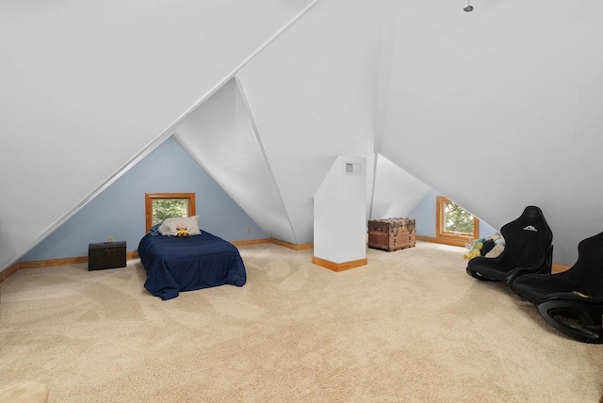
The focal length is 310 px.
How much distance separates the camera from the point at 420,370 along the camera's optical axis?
2.14 metres

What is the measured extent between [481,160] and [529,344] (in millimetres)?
2270

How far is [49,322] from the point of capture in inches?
117

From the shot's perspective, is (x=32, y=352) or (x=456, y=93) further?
(x=456, y=93)

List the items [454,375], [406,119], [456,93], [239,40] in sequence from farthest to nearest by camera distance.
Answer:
[406,119]
[456,93]
[239,40]
[454,375]

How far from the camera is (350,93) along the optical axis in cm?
420

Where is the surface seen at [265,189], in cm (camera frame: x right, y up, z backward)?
(-63, 20, -534)

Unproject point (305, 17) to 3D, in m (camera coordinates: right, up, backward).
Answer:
(0.04, 1.80, -3.02)

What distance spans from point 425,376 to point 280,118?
10.3 ft

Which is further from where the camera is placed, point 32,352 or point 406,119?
point 406,119

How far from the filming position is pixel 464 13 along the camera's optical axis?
2.89m

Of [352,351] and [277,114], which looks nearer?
[352,351]

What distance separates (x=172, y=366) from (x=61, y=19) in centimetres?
251

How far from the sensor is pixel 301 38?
10.6ft

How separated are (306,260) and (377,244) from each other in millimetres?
1830

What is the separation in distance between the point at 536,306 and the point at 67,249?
6.73 m

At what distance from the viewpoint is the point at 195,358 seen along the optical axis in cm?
231

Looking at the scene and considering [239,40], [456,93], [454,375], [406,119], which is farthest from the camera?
[406,119]

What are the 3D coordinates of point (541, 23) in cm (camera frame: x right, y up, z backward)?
(199, 148, -257)

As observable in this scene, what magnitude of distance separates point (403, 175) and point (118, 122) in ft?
17.3

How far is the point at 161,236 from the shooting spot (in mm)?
5195

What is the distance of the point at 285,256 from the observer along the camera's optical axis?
5832 mm

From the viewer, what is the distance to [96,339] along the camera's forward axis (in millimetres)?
2637
